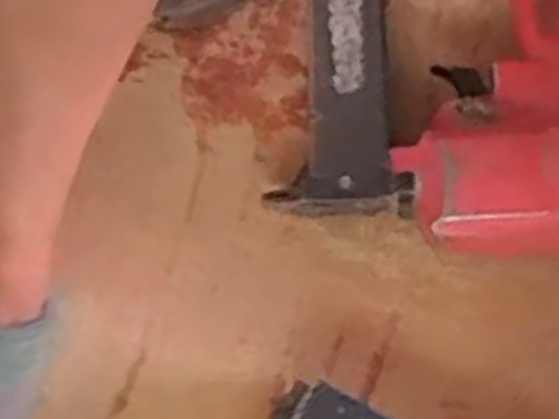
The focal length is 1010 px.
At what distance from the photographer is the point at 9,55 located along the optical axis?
15.23 inches

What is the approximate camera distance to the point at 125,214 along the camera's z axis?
1.996 feet

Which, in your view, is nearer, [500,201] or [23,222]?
[23,222]

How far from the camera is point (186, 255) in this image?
0.592m

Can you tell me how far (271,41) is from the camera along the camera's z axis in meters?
0.624

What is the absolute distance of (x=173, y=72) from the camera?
2.041ft

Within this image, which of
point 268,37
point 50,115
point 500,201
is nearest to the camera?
point 50,115

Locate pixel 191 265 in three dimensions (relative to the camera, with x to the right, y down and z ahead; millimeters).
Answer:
(-51, 32, 589)

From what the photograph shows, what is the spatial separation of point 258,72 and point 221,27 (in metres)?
0.039

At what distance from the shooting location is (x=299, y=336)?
574mm

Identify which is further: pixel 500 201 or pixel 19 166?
pixel 500 201

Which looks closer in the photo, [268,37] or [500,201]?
[500,201]

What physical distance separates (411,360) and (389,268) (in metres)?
0.054

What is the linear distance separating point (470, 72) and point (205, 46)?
0.166 metres

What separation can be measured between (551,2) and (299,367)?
9.89 inches

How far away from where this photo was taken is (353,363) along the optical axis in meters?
0.569

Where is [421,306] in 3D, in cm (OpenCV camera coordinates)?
(8.1, 5.5, 57.9)

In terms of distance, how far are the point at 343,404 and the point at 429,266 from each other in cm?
10.2

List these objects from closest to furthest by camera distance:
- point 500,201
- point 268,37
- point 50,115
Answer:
point 50,115 → point 500,201 → point 268,37

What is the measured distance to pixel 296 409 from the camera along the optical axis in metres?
0.536

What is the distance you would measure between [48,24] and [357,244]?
0.877ft

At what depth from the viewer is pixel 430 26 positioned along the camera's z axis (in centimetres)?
62.7

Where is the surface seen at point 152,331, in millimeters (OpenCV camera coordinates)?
(-72, 69, 580)
